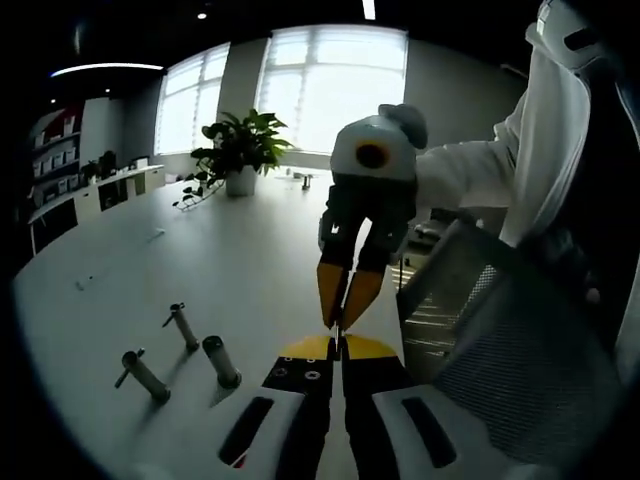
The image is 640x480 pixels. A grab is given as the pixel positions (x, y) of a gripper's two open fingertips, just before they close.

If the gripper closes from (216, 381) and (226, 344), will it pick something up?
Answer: Yes

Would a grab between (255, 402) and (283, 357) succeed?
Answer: No

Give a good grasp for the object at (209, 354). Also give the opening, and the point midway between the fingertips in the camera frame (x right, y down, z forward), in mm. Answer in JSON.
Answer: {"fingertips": [[215, 379], [227, 346]], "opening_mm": 41, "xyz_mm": [-104, 110, 154]}

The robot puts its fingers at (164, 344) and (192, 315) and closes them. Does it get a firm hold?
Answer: Yes

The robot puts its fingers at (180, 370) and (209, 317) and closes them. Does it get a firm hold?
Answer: No

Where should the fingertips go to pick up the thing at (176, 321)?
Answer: [[165, 356], [196, 308]]

